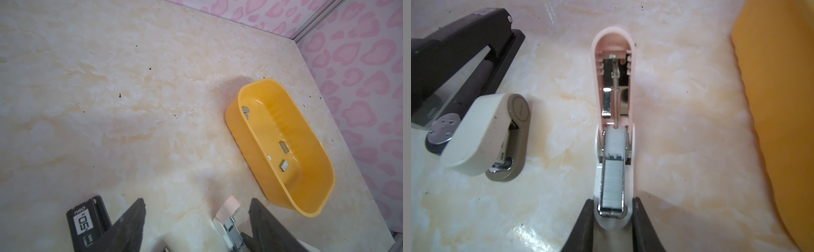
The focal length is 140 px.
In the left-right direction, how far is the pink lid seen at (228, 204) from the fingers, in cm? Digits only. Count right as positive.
+5.0

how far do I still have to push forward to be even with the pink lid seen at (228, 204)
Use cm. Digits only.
7.5

